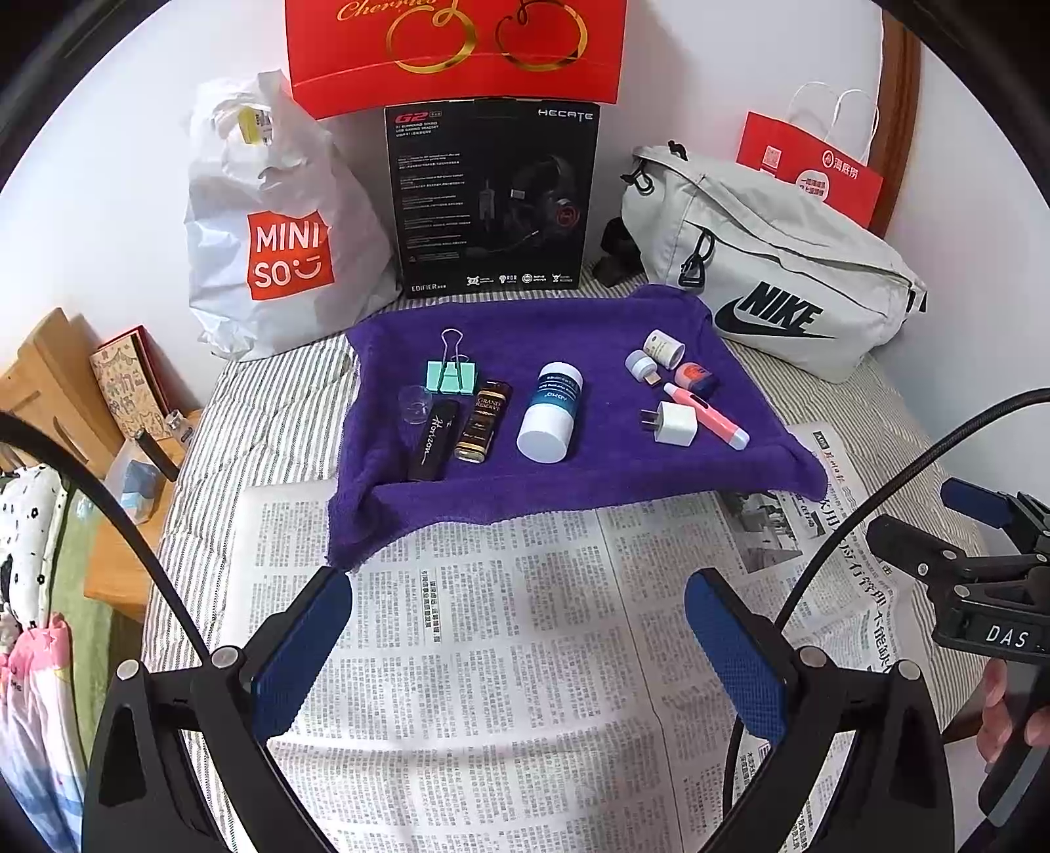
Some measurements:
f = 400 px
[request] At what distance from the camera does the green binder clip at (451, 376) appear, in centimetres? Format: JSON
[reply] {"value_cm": 33.4}
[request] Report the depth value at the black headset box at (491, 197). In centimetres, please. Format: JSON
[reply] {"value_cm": 35.6}
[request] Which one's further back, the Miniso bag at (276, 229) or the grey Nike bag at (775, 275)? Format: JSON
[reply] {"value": "grey Nike bag"}
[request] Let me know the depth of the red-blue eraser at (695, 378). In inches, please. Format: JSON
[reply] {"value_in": 13.1}
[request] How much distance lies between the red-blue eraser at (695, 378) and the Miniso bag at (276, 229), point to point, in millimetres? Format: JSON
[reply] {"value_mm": 401}
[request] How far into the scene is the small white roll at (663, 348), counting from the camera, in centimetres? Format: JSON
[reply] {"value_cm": 35.2}
